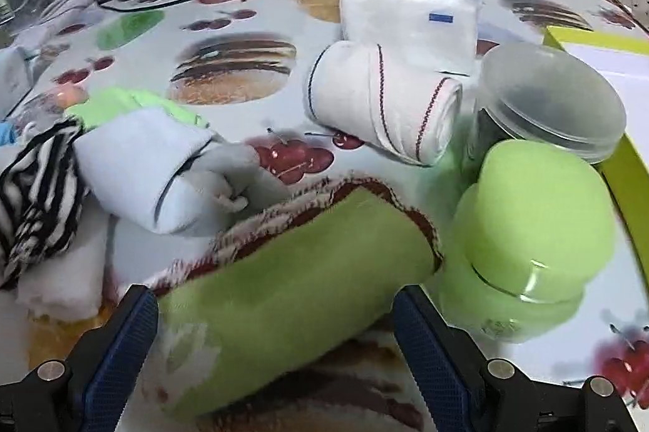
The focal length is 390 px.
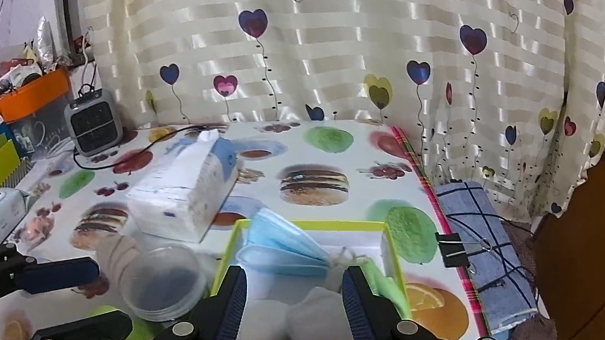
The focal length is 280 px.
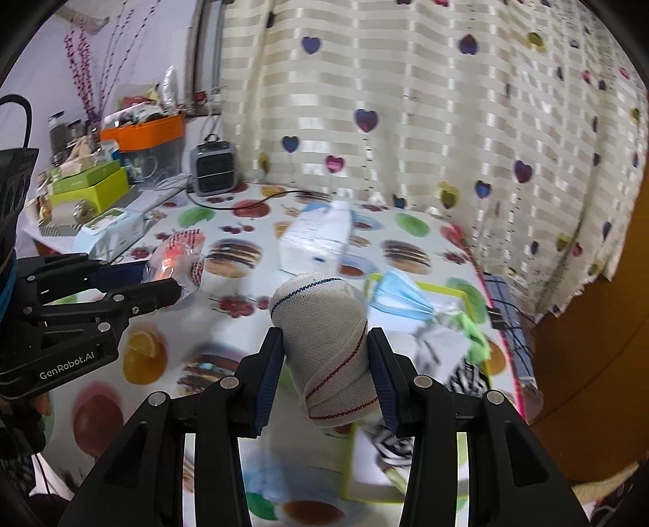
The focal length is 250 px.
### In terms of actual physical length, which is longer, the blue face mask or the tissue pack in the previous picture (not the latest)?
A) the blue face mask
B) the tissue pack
B

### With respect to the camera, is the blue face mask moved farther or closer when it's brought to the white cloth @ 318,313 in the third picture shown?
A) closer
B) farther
A

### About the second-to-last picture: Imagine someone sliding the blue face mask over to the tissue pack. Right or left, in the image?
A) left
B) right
A

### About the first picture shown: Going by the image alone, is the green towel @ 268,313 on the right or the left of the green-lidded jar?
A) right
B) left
B

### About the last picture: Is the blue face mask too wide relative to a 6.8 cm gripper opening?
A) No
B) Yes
A

